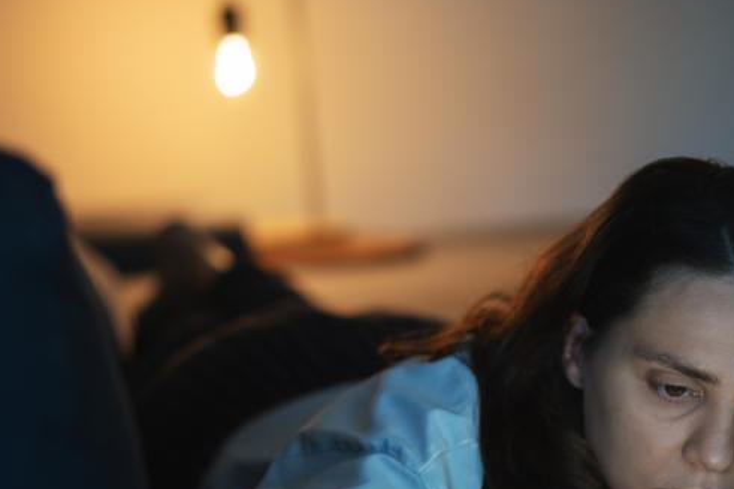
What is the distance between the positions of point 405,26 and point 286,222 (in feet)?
2.21

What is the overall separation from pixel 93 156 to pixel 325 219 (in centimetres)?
68

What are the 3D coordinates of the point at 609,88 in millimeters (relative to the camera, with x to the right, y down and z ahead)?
(738, -475, 3333)

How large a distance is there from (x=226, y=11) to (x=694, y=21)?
1482 mm

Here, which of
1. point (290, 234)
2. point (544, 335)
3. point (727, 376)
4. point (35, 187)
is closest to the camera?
point (35, 187)

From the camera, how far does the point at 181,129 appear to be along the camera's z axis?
130 inches

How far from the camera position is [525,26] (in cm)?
329

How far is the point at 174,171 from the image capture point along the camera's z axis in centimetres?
332

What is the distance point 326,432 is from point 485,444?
0.13 m

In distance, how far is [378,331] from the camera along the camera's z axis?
141 cm

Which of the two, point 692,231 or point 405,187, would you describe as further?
point 405,187

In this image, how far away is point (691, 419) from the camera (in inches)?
33.6

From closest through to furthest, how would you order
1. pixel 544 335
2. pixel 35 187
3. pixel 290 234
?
pixel 35 187 < pixel 544 335 < pixel 290 234

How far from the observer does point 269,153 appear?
335 centimetres

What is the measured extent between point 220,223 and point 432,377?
2155 mm

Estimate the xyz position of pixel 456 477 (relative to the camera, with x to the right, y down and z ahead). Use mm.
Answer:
(71, 186, 865)

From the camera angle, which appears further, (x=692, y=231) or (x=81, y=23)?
(x=81, y=23)

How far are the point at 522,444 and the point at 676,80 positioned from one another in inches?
104

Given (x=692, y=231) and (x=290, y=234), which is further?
(x=290, y=234)

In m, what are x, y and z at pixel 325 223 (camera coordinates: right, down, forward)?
(-0.11, -0.06, 3.11)

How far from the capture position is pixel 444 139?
3.36 m

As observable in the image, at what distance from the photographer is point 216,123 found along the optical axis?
3.32 m

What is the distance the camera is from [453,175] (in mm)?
3378
